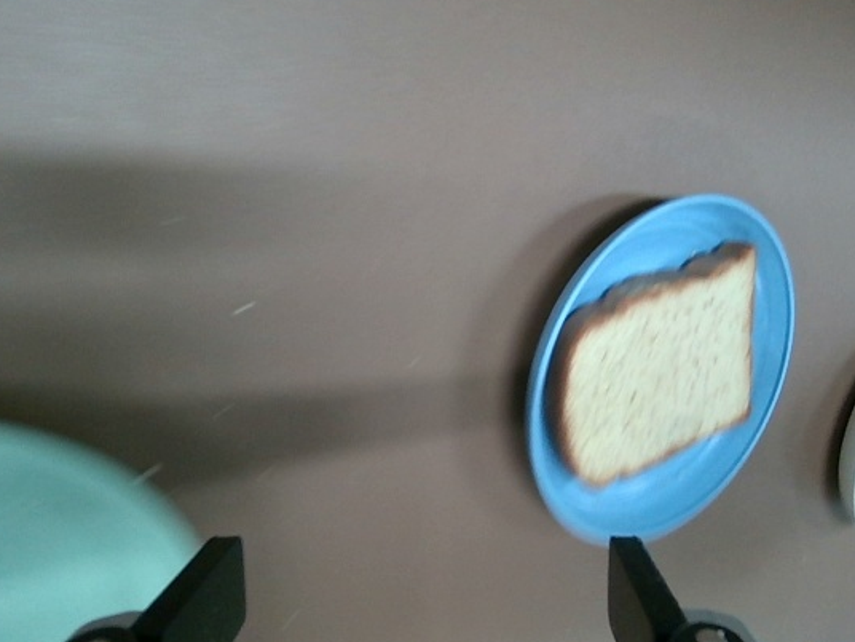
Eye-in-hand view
To line up on the slice at [651, 368], the camera view shows the gripper should go up.
In this image, the blue plate at [648, 503] sits on the gripper's right.
Projected onto the approach axis, the distance from the fingertips to the slice at [651, 368] comes to seventeen centimetres.
The horizontal offset in the image from the tool tip to the slice at [651, 368] is eleven centimetres to the right.
Along the gripper's pointing direction, the blue plate at [648, 503] lies ahead of the fingertips by twenty-one centimetres.
